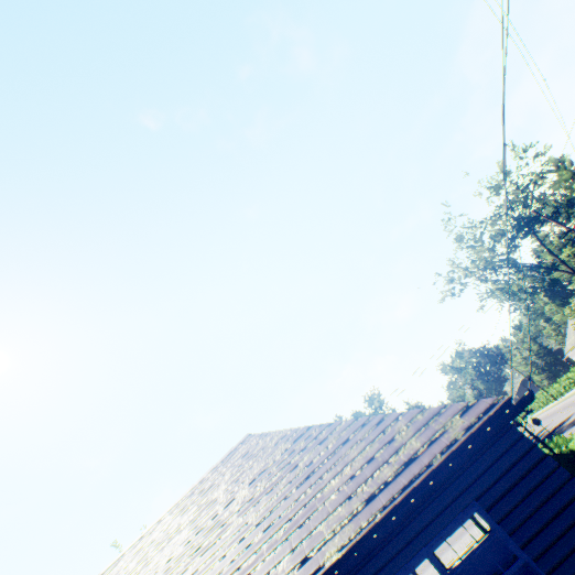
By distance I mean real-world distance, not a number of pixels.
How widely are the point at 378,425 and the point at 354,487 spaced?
1312mm

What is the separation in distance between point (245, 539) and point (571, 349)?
226ft

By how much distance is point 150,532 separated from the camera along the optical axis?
36.4ft

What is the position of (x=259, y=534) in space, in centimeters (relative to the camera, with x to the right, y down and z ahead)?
(-56, 488, 674)

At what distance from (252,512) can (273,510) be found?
80 centimetres

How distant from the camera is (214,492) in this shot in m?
9.91

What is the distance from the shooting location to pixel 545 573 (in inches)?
172

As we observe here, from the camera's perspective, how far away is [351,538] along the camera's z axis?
5.06 metres

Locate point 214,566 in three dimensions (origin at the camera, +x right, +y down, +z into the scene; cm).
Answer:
(-151, 574, 697)

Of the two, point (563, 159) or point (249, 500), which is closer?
point (249, 500)

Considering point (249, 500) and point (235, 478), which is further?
point (235, 478)

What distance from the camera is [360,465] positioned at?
6231 millimetres

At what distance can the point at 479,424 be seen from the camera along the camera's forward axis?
200 inches

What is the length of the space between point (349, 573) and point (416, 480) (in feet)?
5.10

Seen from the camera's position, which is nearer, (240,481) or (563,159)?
(240,481)

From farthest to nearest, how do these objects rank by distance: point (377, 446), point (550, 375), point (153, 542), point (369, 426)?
point (550, 375) > point (153, 542) > point (369, 426) > point (377, 446)

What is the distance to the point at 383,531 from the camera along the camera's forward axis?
4.76m

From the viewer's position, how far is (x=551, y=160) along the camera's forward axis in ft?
87.2

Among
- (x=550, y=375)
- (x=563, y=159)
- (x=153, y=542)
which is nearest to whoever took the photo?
(x=153, y=542)

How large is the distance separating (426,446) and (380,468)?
885 millimetres

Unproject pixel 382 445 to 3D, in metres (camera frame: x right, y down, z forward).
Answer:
(1.68, 2.83, 6.23)

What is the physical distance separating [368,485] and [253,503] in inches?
135

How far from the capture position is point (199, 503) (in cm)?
1002
